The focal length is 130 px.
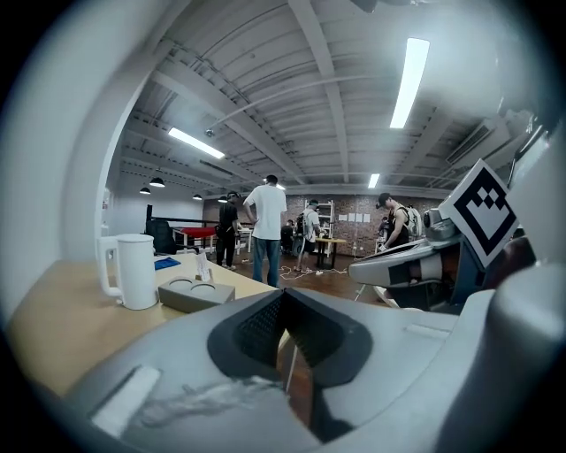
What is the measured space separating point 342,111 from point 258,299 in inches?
92.01

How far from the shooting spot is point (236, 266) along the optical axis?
9.191ft

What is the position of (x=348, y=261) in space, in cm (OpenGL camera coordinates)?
(199.1, -117.6, -386.5)

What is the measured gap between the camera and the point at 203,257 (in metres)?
0.549

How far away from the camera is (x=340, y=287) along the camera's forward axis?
214.3 centimetres

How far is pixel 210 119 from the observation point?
1985 mm

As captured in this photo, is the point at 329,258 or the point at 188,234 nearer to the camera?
the point at 188,234

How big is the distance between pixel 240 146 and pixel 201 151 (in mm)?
1127

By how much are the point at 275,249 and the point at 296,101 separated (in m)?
2.323

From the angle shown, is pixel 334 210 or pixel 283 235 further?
pixel 334 210

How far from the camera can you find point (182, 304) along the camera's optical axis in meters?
0.307

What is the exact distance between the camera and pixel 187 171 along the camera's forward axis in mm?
4126

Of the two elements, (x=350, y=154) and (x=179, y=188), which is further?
(x=179, y=188)

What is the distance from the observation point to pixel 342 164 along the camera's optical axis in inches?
123.28

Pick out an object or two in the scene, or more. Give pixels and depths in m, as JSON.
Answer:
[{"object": "grey box", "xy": [195, 293], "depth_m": 0.335}]

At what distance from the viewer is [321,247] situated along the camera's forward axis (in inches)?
134.97

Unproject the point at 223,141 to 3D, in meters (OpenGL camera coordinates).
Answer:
(-1.514, 2.059, -2.828)

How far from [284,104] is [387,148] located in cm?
245.7
